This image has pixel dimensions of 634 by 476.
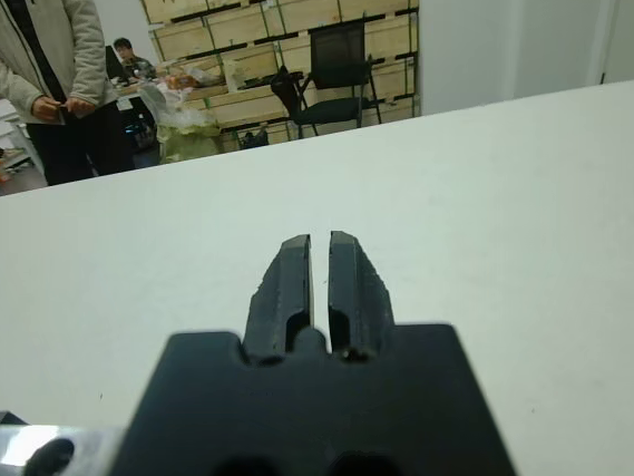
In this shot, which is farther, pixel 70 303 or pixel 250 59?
pixel 250 59

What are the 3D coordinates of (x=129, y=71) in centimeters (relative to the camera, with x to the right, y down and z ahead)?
(-195.5, -173.2, 353.9)

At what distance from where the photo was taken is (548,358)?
6.43 inches

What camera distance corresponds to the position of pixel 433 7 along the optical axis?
238.3 cm

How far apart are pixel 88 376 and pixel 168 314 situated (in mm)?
61

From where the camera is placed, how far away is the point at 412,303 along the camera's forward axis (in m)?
0.214

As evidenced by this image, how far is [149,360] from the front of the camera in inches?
8.37

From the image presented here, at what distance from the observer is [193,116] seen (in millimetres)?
2647

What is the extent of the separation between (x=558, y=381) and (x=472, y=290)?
72mm

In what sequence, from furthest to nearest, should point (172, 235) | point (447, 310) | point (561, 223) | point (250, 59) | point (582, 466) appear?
point (250, 59) → point (172, 235) → point (561, 223) → point (447, 310) → point (582, 466)

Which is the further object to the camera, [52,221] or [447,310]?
[52,221]

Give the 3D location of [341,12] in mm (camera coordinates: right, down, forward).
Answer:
(189, -1728, 2616)

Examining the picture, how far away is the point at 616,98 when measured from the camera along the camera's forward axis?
1.574 ft

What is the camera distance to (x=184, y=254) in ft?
1.061

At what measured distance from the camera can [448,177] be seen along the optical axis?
36.1 cm

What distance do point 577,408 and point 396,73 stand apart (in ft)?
9.861

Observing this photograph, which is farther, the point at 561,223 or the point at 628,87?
the point at 628,87

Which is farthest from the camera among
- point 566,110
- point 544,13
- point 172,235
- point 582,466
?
point 544,13

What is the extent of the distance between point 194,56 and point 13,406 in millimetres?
3367

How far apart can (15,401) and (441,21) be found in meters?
2.971

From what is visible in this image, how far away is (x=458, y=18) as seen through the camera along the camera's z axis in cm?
240.2

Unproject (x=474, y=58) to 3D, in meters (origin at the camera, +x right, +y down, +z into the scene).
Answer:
(1.174, -1.339, 2.515)

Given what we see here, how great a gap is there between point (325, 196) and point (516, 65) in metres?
2.875
